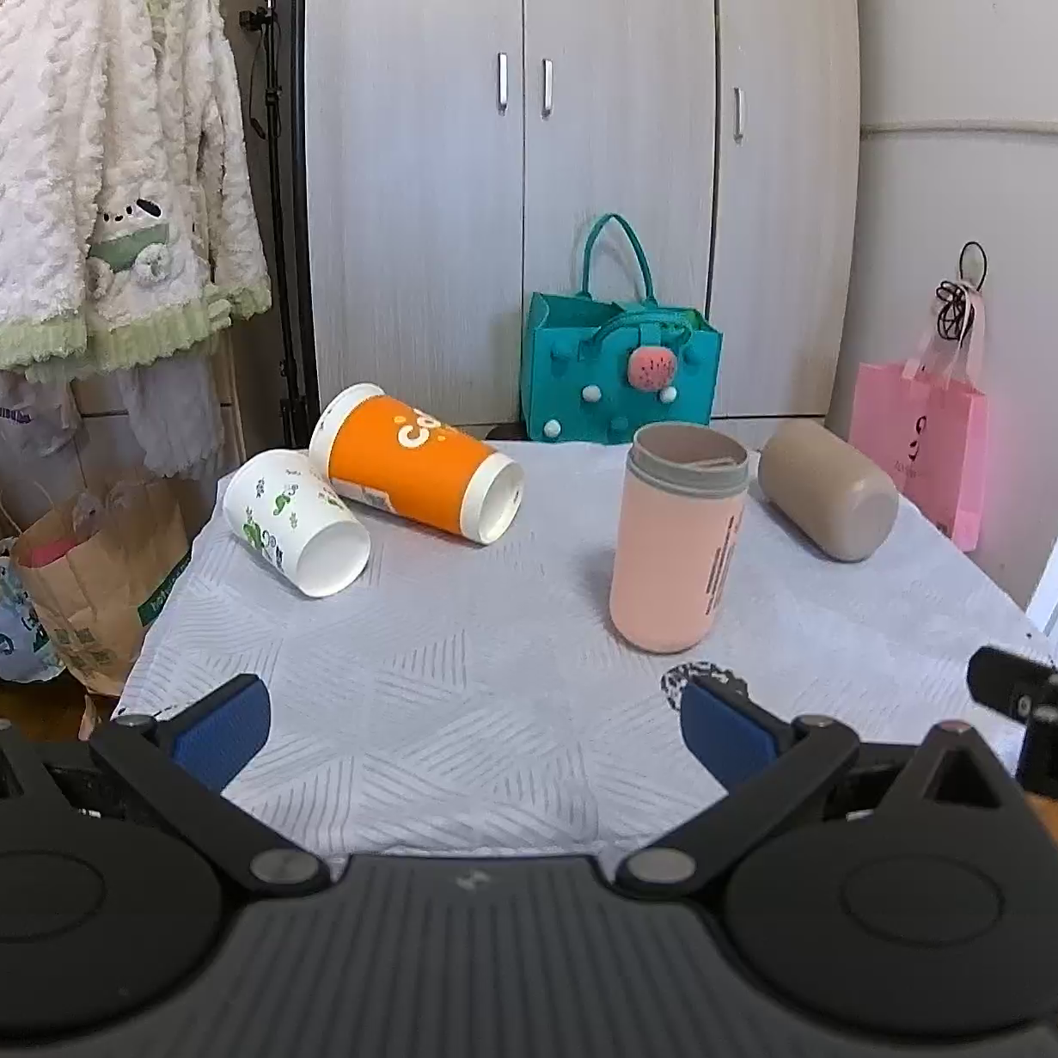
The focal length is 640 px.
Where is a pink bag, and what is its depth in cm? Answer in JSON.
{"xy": [916, 420], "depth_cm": 89.4}
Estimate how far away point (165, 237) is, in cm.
63.3
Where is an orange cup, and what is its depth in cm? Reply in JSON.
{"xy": [382, 451], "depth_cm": 43.0}
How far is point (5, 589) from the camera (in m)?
0.88
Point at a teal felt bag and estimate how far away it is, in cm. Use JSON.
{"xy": [601, 374], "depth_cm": 91.6}
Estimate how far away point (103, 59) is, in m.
0.46
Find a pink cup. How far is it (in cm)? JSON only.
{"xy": [687, 474], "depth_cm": 28.0}
